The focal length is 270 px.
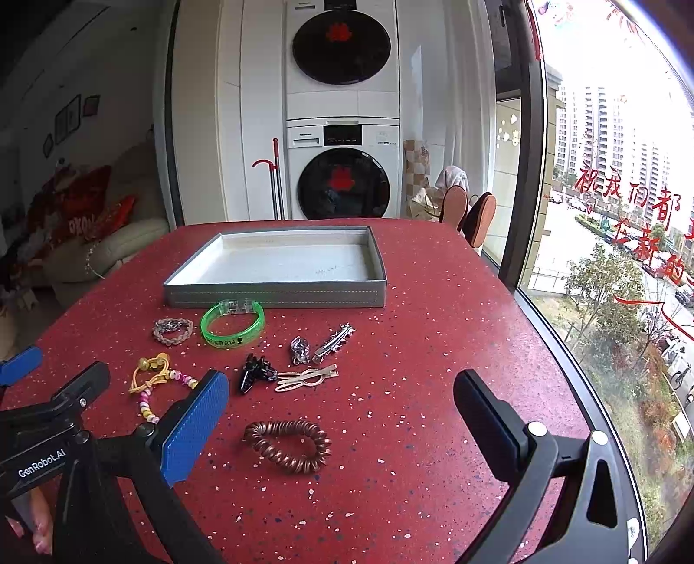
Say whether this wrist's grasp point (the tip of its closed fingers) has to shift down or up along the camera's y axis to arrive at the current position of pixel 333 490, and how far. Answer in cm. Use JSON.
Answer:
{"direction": "down", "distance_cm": 8.8}

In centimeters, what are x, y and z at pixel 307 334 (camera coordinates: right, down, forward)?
(-3.3, 3.9, 27.6)

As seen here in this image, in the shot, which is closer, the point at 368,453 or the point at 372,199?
the point at 368,453

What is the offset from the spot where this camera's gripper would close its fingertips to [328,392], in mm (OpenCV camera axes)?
(-10, 43, 82)

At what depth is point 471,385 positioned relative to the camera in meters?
0.089

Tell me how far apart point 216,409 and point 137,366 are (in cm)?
21.5

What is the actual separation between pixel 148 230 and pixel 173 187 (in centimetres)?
25.3

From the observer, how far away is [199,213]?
1.157 metres

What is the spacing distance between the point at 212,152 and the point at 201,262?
0.913m

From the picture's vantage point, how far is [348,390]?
213 mm

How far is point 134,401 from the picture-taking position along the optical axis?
0.603ft

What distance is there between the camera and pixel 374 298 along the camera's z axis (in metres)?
0.306

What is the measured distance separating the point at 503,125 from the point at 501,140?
3.87 inches

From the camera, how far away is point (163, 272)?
1.365 ft

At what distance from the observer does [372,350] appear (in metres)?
0.253

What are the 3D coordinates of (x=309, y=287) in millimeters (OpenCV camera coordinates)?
(-33, -10, 298)

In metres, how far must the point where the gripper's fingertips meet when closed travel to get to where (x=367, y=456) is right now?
0.082

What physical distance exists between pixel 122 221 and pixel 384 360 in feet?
5.468

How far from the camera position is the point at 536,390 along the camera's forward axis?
18.9 cm

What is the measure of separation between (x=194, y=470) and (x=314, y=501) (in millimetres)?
89

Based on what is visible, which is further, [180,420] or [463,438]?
[463,438]

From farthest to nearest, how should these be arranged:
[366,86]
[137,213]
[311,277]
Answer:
[137,213]
[366,86]
[311,277]

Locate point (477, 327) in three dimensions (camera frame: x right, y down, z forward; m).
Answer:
(0.157, 0.036, 0.275)

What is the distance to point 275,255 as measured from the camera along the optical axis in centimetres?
44.4

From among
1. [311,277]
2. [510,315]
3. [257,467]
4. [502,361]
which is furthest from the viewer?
[311,277]

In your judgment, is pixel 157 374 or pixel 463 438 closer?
pixel 463 438

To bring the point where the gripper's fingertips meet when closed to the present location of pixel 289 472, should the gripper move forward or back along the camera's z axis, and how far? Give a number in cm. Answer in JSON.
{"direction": "forward", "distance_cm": 2.0}
